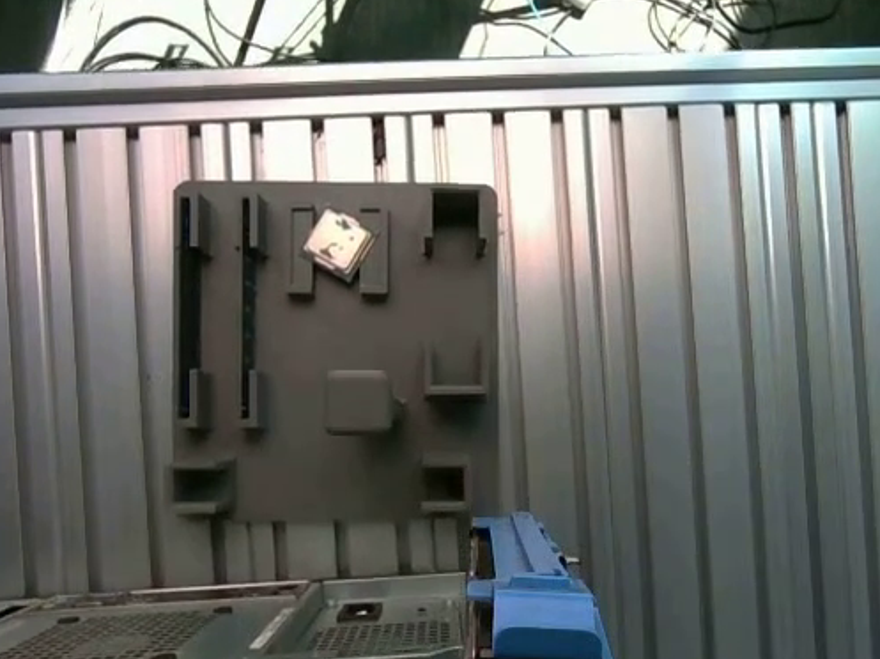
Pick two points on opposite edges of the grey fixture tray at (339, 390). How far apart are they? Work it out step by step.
Actual span ≈ 21.6 cm
Edge pixels: (335, 185), (335, 519)
Span in pixels = 519 - 185 = 334 px
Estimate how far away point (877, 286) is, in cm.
48.2
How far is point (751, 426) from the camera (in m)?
0.476
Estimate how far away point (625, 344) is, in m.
0.473
